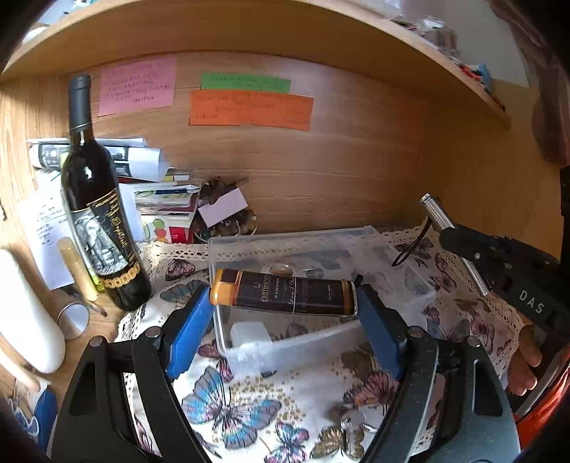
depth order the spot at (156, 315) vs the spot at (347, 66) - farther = the spot at (347, 66)
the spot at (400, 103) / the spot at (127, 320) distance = 61.5 cm
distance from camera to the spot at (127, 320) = 21.1 cm
